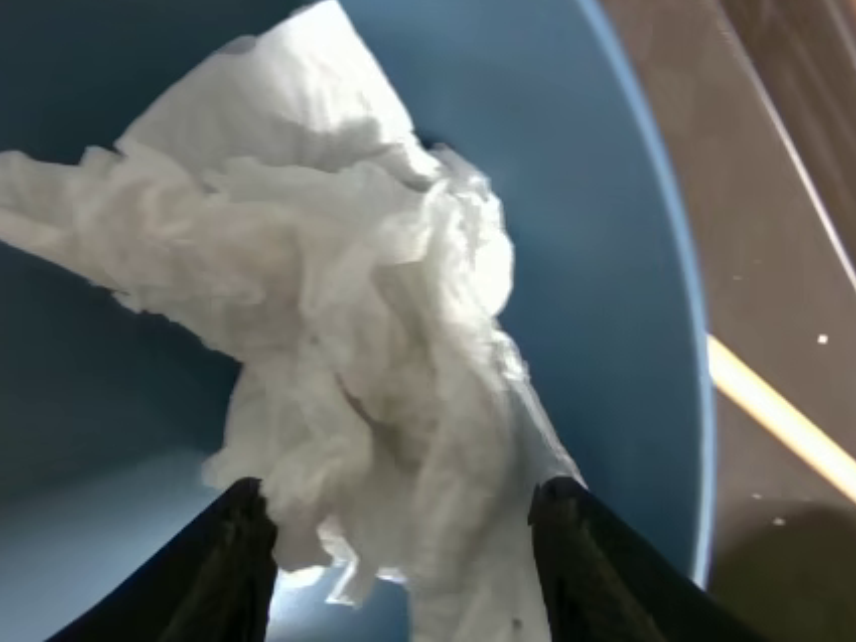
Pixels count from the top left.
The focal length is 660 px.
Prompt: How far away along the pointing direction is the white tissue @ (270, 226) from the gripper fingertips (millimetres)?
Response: 9 mm

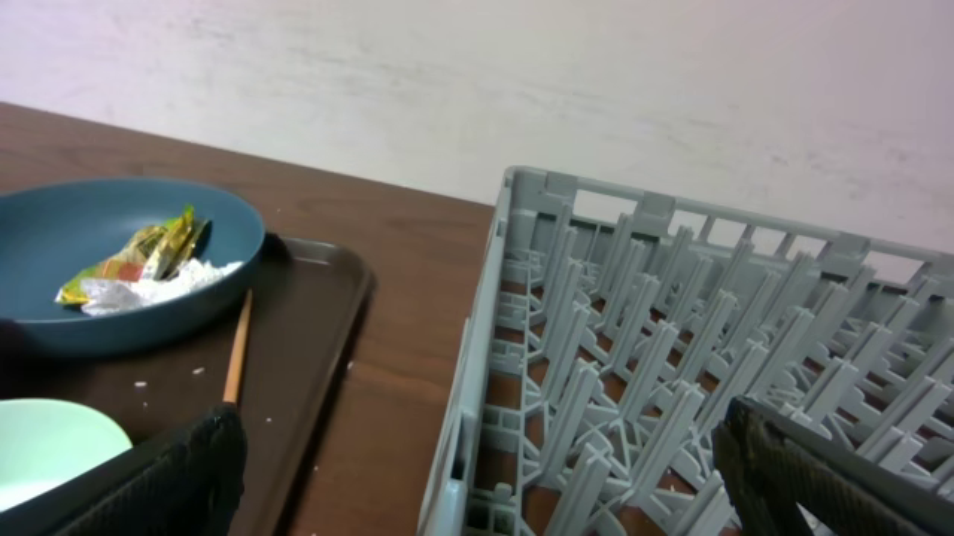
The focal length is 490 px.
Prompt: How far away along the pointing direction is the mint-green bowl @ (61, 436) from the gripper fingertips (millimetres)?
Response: 93 mm

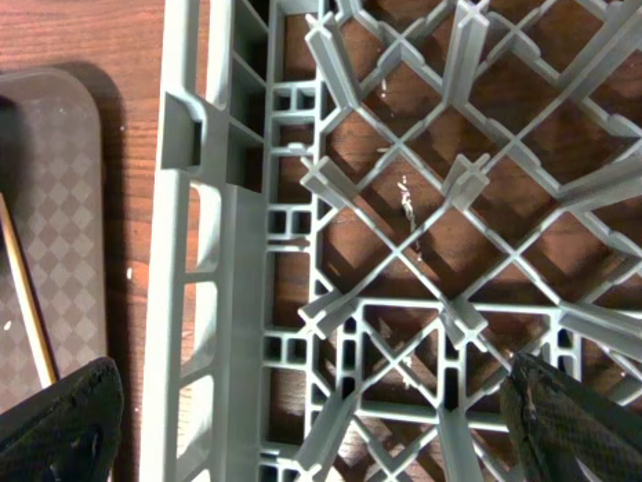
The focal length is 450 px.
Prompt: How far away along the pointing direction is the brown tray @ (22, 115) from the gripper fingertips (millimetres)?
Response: 236 mm

